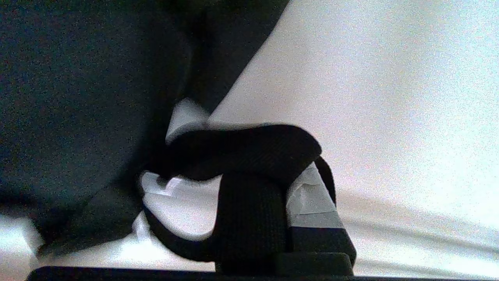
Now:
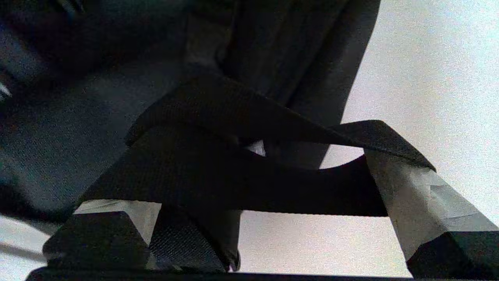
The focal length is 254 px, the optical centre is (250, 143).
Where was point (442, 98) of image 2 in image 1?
[416, 16]
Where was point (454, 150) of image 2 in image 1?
[415, 72]
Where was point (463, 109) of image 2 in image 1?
[430, 32]
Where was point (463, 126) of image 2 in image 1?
[426, 49]
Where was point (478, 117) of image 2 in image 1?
[439, 42]
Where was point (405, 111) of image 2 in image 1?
[383, 24]
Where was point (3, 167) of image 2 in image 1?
out of view
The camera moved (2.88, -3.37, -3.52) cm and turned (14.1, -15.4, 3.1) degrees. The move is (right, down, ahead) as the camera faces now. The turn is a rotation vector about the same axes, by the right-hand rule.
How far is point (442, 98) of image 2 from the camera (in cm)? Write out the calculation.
Match in image 1: (416, 16)
Lens distortion: small
Corrected for the turn = (416, 16) rotated by (-14.1, 15.4, -3.1) degrees = (503, 56)
Shift in x = 503 - 442 = 61 px
Pixels from centre = 503 - 250 = 253 px
Depth = (focal length * move right - pixels from centre * move ahead) / shift = (254 * 2.88 - 253 * (-3.52)) / 61 = (731.52 - (-890.56)) / 61 = 1622.08 / 61 = 26.6 cm
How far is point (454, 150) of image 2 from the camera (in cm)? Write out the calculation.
Match in image 1: (415, 72)
Lens distortion: small
Corrected for the turn = (415, 72) rotated by (-14.1, 15.4, -3.1) degrees = (520, 115)
Shift in x = 520 - 454 = 66 px
Pixels from centre = 520 - 250 = 270 px
Depth = (focal length * move right - pixels from centre * move ahead) / shift = (254 * 2.88 - 270 * (-3.52)) / 66 = (731.52 - (-950.4)) / 66 = 1681.92 / 66 = 25.5 cm
